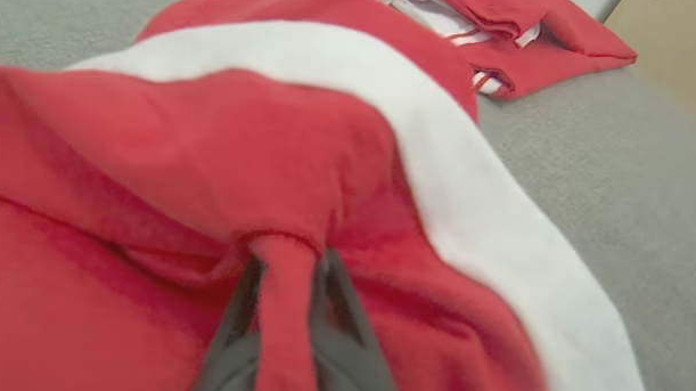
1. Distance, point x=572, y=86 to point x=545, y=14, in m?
About 0.061 metres.
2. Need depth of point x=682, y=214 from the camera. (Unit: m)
About 0.334 metres.
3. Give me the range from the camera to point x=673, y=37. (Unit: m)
About 1.220 metres.
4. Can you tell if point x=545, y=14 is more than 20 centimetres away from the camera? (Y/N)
Y.
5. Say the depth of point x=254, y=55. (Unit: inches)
About 4.8 inches.
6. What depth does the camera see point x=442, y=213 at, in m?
About 0.119 metres.
